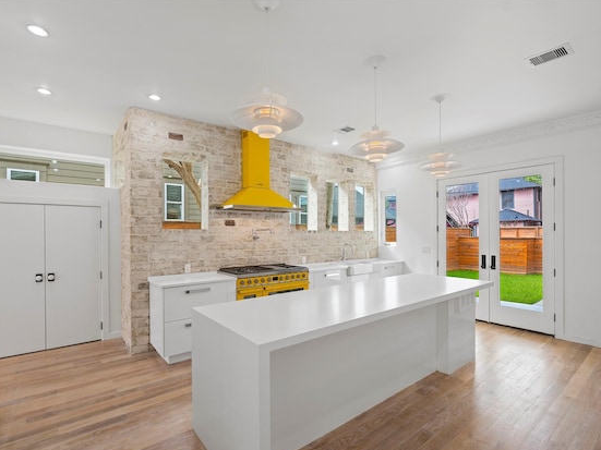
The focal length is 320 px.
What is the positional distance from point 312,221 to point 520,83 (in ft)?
11.3

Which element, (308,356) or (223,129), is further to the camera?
(223,129)

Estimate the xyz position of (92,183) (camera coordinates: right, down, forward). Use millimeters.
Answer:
(-3314, -657, 4982)

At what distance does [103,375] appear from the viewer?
10.6 feet

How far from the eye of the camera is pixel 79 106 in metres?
3.78

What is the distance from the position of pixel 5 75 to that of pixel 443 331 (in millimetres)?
5011

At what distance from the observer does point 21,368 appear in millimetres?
3354

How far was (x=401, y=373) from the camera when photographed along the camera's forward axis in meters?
2.94

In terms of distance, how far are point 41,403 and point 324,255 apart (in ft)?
14.2

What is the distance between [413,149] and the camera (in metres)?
6.03

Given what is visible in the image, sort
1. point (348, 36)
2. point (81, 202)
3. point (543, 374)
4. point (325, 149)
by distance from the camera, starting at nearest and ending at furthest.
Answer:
point (348, 36), point (543, 374), point (81, 202), point (325, 149)

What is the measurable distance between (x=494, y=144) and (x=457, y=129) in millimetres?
710

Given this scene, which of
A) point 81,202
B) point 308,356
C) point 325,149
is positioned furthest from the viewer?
point 325,149

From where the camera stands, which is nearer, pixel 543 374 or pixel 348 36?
pixel 348 36

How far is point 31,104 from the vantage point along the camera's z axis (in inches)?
146

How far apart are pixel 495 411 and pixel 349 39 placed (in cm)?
320

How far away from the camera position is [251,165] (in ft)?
15.2

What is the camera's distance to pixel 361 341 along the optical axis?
253 centimetres

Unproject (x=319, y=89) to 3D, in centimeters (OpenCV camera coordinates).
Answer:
(19, -146, 350)

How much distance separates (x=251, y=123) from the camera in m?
2.05

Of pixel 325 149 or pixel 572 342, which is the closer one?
pixel 572 342

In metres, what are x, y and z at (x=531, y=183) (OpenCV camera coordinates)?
(3.29, -0.59, 4.76)

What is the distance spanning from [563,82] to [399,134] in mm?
2045
